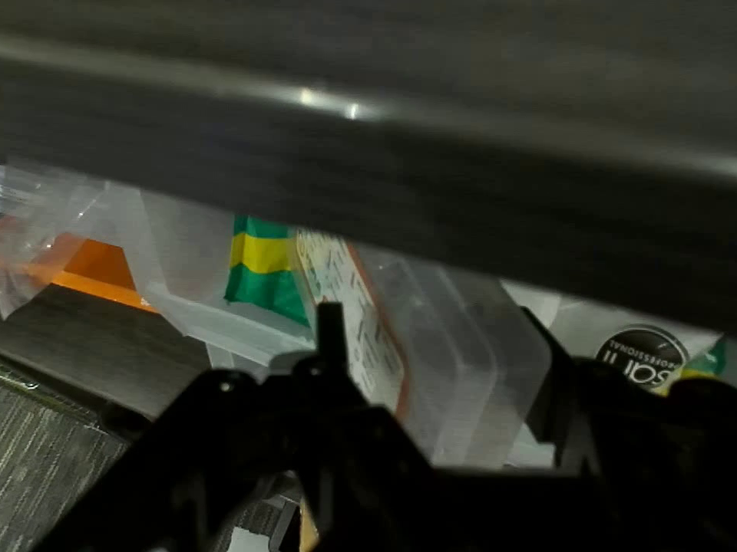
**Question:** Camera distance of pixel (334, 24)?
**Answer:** 64 mm.

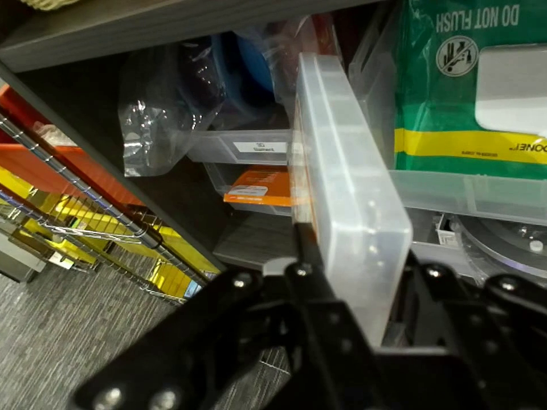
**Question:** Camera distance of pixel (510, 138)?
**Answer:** 329 mm.

